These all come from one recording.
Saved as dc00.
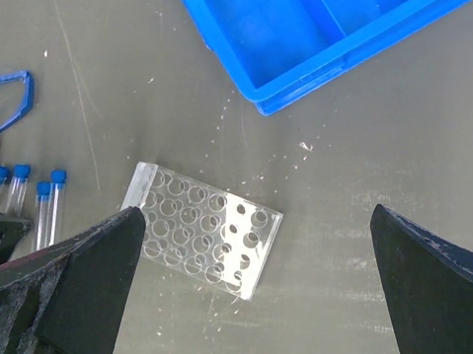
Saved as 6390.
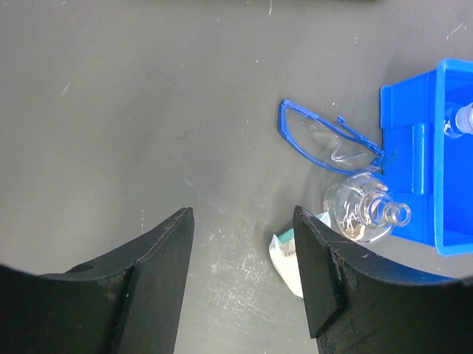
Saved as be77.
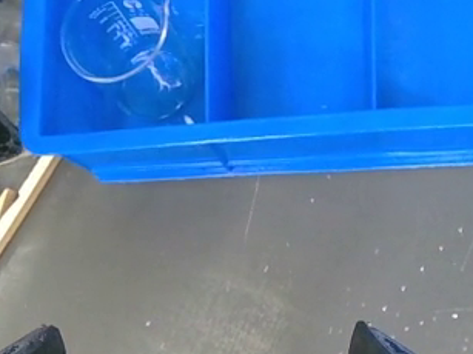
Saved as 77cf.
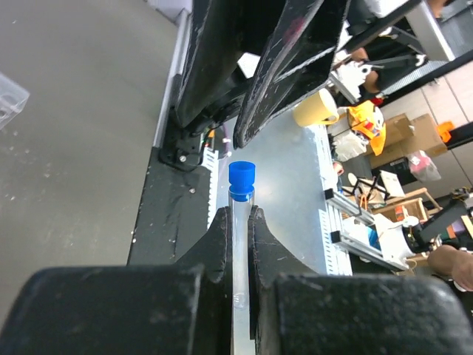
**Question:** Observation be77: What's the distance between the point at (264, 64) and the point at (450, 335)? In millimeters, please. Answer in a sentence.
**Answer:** The direct distance between the point at (264, 64) and the point at (450, 335) works out to 191 millimetres.

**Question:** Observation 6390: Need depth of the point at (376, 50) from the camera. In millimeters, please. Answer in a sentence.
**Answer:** From the lens, the point at (376, 50) is about 362 millimetres away.

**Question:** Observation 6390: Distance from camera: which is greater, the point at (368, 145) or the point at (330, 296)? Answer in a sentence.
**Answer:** Of the point at (368, 145) and the point at (330, 296), the more distant from the viewpoint is the point at (368, 145).

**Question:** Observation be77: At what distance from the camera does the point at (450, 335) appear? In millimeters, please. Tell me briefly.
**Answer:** The point at (450, 335) sits 324 millimetres from the camera.

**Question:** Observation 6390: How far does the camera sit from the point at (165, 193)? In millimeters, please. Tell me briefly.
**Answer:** The depth at the point at (165, 193) is 289 millimetres.

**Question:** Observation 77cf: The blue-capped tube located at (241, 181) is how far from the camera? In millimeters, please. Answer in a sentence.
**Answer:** The depth of the blue-capped tube located at (241, 181) is 131 millimetres.

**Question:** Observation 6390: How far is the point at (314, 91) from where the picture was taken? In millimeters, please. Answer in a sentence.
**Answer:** Measured from the camera, the point at (314, 91) is 337 millimetres away.

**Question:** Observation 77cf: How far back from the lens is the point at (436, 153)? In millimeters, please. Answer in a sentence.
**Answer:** The distance between the lens and the point at (436, 153) is 3857 millimetres.

